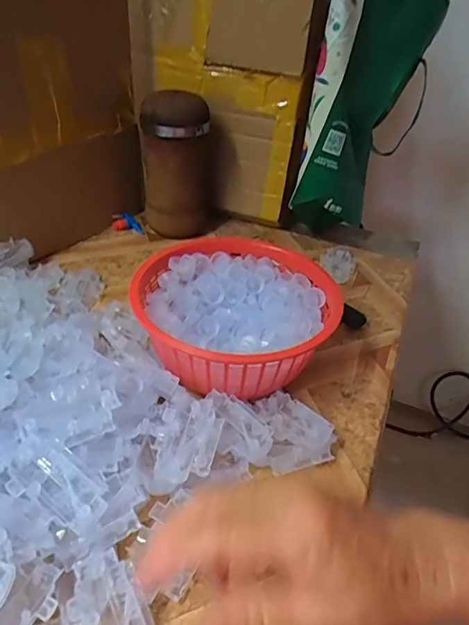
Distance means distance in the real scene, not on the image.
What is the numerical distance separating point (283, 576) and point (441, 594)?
0.269 ft

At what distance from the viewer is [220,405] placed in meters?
0.41

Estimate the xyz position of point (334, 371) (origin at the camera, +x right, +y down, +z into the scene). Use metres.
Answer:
(0.099, 0.059, 0.484)

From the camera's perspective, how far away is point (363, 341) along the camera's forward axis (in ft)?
1.73

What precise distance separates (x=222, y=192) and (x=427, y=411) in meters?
1.16

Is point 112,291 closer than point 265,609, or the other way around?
point 265,609

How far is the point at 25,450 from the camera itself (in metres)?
0.31

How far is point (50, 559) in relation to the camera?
29.9 cm

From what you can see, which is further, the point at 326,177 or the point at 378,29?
the point at 378,29

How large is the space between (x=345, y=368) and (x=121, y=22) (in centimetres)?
49.1

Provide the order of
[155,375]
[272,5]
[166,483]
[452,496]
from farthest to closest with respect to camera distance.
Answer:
1. [452,496]
2. [272,5]
3. [155,375]
4. [166,483]

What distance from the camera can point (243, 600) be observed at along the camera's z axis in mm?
223

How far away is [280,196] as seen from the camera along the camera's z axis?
2.316 ft

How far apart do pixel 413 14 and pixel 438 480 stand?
1.12m

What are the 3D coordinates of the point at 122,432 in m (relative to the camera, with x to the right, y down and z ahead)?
(-0.084, 0.090, 0.367)

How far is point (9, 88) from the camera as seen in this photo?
50.1 cm

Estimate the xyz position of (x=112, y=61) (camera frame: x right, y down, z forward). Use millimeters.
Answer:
(-153, -316, 612)

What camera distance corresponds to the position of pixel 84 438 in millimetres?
346

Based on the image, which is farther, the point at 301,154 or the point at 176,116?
the point at 301,154

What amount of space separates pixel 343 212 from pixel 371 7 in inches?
13.20

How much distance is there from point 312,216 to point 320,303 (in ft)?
0.86

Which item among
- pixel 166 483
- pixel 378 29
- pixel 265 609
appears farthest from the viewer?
pixel 378 29

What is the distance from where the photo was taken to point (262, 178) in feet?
2.33
